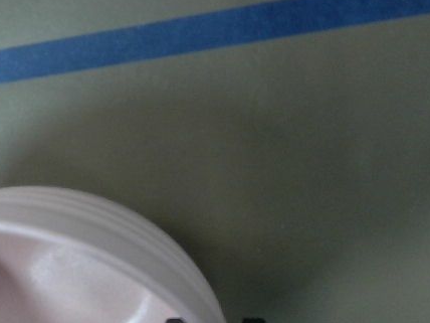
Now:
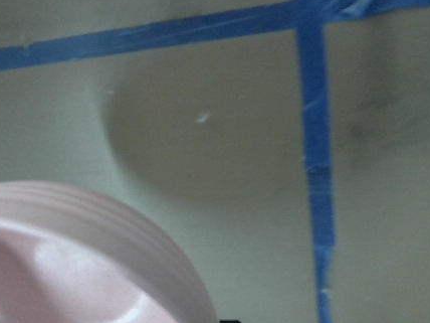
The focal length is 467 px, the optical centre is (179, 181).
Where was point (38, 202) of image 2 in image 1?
moved
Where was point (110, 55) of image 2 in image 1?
out of view
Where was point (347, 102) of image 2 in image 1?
out of view
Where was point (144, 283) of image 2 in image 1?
moved
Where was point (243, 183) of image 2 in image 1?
out of view
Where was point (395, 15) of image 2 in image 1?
out of view
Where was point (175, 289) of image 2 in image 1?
moved
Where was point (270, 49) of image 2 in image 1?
out of view
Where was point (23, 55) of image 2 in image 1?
out of view
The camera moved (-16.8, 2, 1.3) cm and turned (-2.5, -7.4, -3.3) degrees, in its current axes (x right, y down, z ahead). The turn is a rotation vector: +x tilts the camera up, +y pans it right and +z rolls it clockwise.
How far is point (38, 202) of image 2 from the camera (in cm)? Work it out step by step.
In image 1: it moved, so can't triangulate
Estimated depth ~ 11.5 cm
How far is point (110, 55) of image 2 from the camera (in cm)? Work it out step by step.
In image 1: out of view, so can't triangulate
Estimated depth ~ 19.2 cm
